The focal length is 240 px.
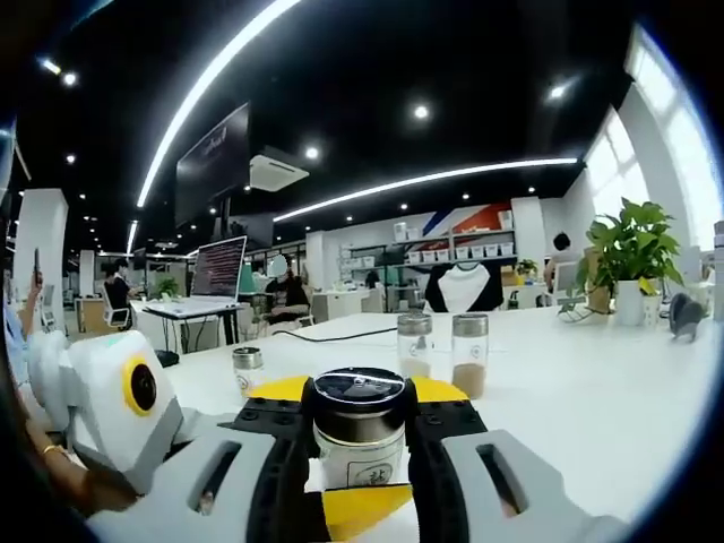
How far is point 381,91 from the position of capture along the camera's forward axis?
2.037 meters

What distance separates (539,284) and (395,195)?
371.6cm

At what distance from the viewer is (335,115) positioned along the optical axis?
243.9cm

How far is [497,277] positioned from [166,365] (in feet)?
4.328

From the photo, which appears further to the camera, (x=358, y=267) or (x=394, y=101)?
(x=358, y=267)

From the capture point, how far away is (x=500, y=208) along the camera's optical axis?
14.596 ft

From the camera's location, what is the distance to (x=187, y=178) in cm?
81.3

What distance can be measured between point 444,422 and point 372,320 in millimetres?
1017

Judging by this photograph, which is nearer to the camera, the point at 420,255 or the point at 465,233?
the point at 465,233

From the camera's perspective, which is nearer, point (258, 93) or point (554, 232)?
point (258, 93)

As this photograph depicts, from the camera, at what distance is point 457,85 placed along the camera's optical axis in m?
1.855

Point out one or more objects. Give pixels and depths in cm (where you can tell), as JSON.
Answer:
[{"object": "bottle", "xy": [360, 436], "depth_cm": 8.3}, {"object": "potted plant", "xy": [634, 243]}, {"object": "table", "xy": [588, 396]}, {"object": "laptop", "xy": [217, 272], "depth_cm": 80.2}]

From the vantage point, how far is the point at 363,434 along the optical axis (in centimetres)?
8.4

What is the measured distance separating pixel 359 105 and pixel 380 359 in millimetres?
2752

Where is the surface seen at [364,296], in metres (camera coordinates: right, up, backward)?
(0.077, -0.455, -4.176)

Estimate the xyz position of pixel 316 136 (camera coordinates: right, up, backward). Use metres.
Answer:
(-0.595, 1.816, -2.815)

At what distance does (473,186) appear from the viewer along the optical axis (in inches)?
177.27

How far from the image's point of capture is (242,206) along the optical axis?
4.401 meters
